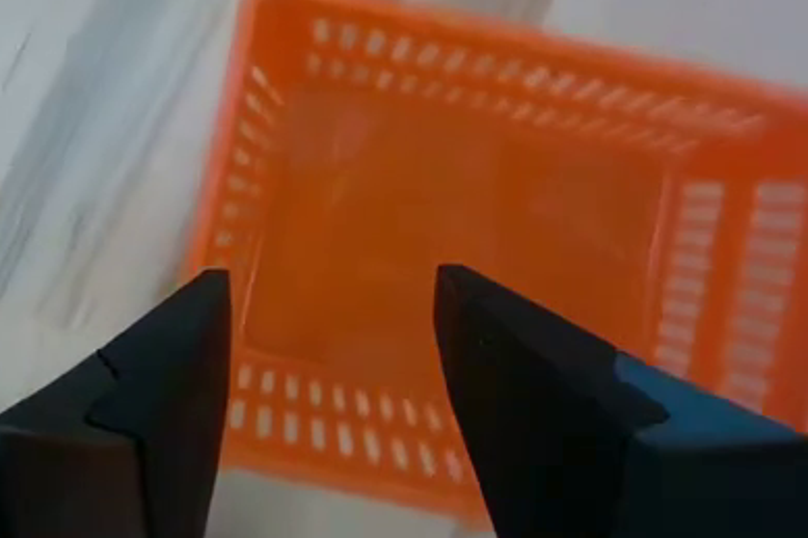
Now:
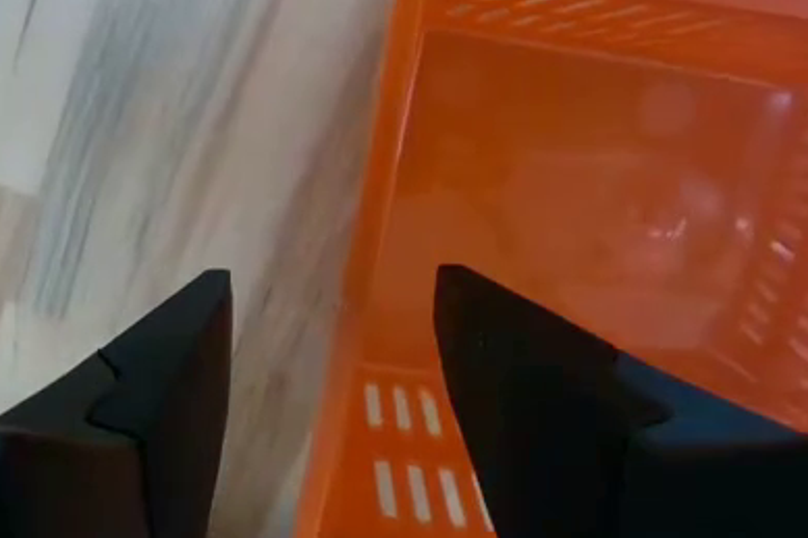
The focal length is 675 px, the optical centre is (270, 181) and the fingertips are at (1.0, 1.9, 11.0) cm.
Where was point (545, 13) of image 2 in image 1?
[372, 60]
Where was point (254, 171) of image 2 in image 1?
[166, 187]
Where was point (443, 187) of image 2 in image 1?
[306, 206]
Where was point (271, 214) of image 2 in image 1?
[175, 222]
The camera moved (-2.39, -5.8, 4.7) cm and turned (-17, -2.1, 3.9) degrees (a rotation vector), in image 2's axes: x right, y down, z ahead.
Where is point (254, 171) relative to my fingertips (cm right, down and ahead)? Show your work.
Match in image 1: (166, 187)
Lens distortion: small
With the camera's turn undone = (166, 187) rotated by (17, 2.1, -3.9) degrees = (181, -12)
Parallax in y = -12 - 171 = -183 px
Pixels from centre = -12 - 181 = -193 px
Depth = (focal length * move down - pixels from centre * move ahead) / parallax = (675 * (-5.8) - (-193) * 4.7) / (-183) = (-3915 - (-907.1)) / (-183) = -3007.9 / (-183) = 16.4 cm
Right of the camera = (x - centre x) * depth / focal length = (254 - 270) * 16.4 / 675 = -0.4 cm
Down from the camera = (y - centre y) * depth / focal length = (171 - 181) * 16.4 / 675 = -0.2 cm
From the fingertips = (right, down, depth) - fingertips = (-0.4, -0.2, 16.4) - (1.0, 1.9, 11.0) = (-1.4, -2.1, 5.4) cm
Between the fingers? no
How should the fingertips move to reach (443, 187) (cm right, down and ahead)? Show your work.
Match in image 1: (306, 206)
Lens distortion: small
With the camera's turn undone = (306, 206) rotated by (17, 2.1, -3.9) degrees = (327, -2)
Parallax in y = -2 - 187 = -189 px
Pixels from centre = -2 - 181 = -183 px
Depth = (focal length * move down - pixels from centre * move ahead) / parallax = (675 * (-5.8) - (-183) * 4.7) / (-189) = (-3915 - (-860.1)) / (-189) = -3054.9 / (-189) = 16.2 cm
Right of the camera = (x - centre x) * depth / focal length = (443 - 270) * 16.2 / 675 = 4.2 cm
Down from the camera = (y - centre y) * depth / focal length = (187 - 181) * 16.2 / 675 = 0.1 cm
From the fingertips = (right, down, depth) - fingertips = (4.2, 0.1, 16.2) - (1.0, 1.9, 11.0) = (3.2, -1.8, 5.2) cm
Between the fingers? no
